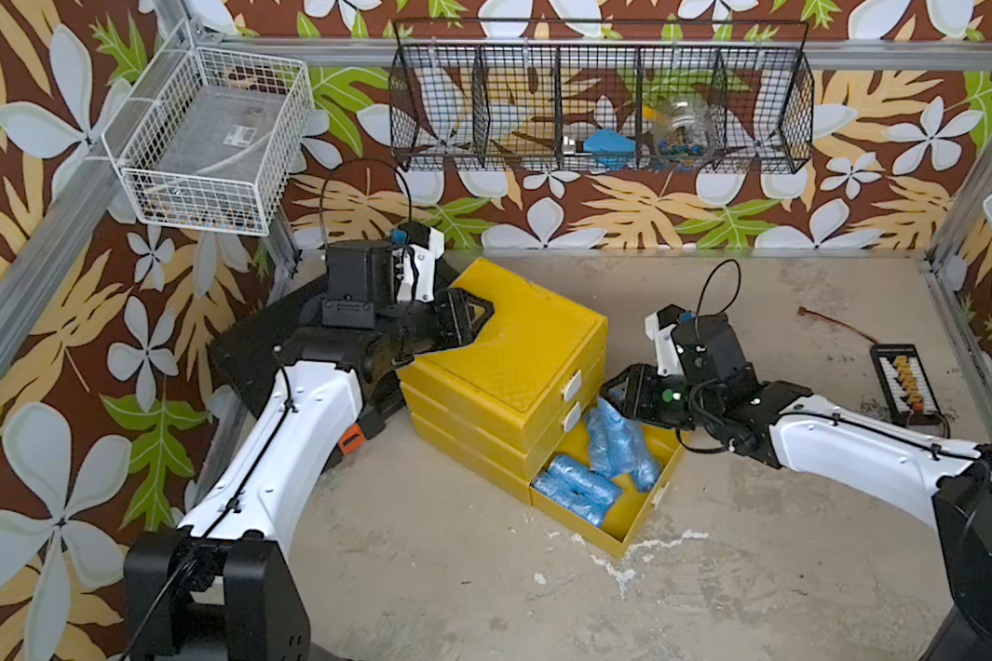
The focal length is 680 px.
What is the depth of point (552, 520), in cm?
92.4
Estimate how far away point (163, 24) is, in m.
0.898
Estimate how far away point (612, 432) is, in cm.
89.8
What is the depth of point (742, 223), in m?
1.221
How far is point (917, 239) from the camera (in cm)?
125.8
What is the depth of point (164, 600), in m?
0.424
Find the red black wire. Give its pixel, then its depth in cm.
(802, 310), 114.4 cm
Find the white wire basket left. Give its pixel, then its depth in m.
(204, 134), 0.871 m
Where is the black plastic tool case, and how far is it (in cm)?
(294, 329), 62.6 cm
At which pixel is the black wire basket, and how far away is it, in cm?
(519, 93), 98.2 cm
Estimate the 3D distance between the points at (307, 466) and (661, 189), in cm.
80.8
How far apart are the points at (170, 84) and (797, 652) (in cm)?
104.6
